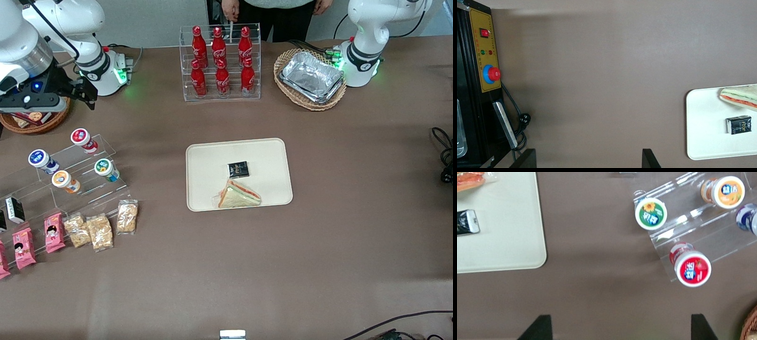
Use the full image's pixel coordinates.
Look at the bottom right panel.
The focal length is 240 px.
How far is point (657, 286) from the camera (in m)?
0.620
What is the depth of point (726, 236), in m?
0.600
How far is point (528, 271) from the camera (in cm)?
59.8
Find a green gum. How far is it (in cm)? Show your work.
Pixel: (650, 213)
Opposite edges: (634, 214), (667, 214)
Span in the image = 667 - 634 = 33 px
Actual span ≈ 5.6 cm
Distance from the camera = focal length × actual span / span in the image = 240 × 5.6 / 33 = 40.7 cm
